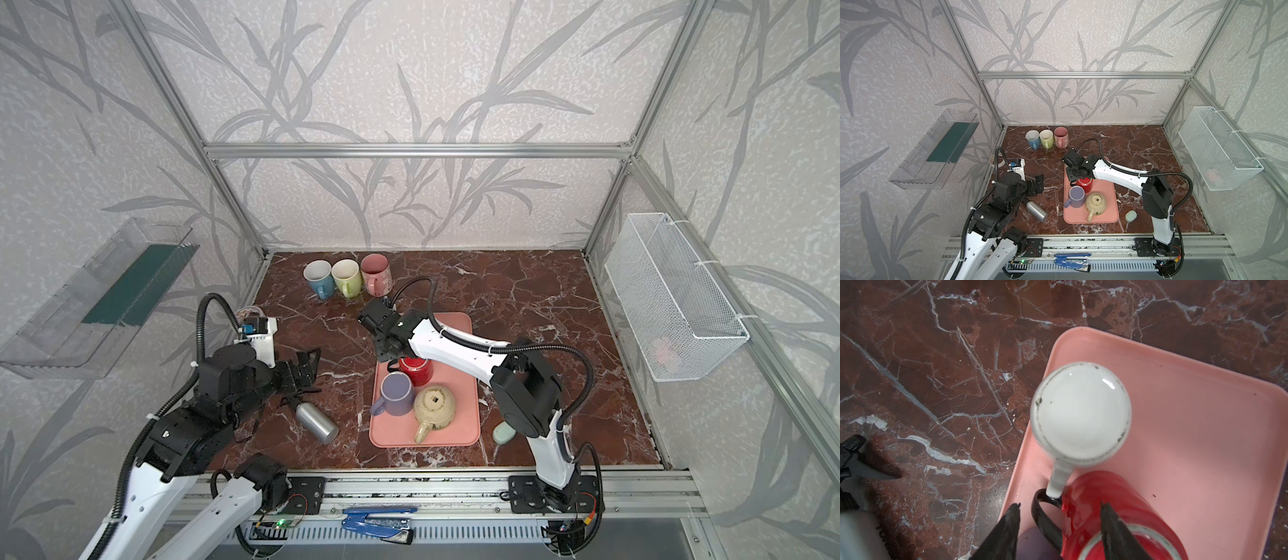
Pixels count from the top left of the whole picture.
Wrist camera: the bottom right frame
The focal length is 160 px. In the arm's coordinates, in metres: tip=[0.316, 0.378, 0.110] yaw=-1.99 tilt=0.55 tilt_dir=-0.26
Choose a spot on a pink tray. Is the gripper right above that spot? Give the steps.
Pink tray: at (1203, 425)
Spot straight below the gripper: (1060, 491)
Error right in the image ≈ 0.160 m
Error up in the image ≈ 0.052 m
Image right, in the arm's axes = (cos(yaw), sin(yaw)) = (cos(-1.99), sin(-1.99)) = (-0.407, -0.913)
Image up, in the arm's axes = (-sin(yaw), cos(yaw)) = (0.913, -0.407)
Move = error right · image right + error up · image up = 0.160 · (-0.407, -0.913) + 0.052 · (0.913, -0.407) = (-0.018, -0.167) m
New position = tip + move = (0.316, 0.378) + (-0.018, -0.167) = (0.298, 0.211) m
Distance to move = √((-0.018)² + (-0.167)²) = 0.168 m
Lined up (within 0.02 m)? 0.168 ≥ 0.02, so no
